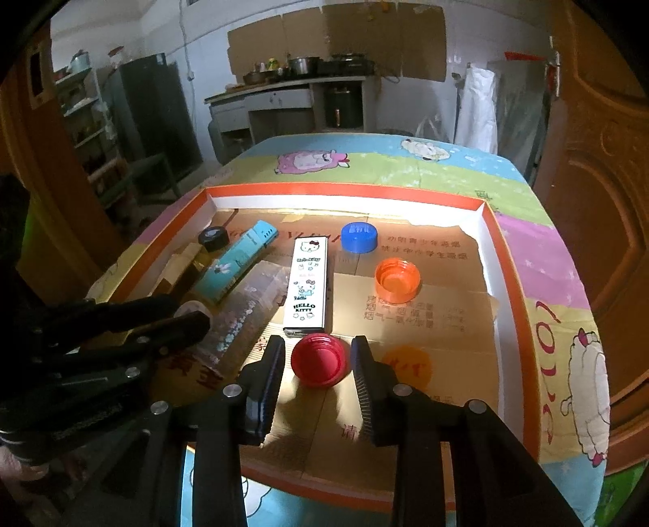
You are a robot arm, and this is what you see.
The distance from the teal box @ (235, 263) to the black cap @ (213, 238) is 5.1 centimeters.
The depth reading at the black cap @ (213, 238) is 21.3 centimeters.
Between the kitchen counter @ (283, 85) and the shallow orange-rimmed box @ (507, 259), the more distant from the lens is the kitchen counter.
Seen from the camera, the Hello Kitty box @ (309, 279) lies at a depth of 16.3 centimeters.
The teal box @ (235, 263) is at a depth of 18.3 centimeters.
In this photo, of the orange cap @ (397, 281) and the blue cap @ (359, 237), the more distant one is the blue cap.
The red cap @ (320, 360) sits 13.4 centimeters from the camera.
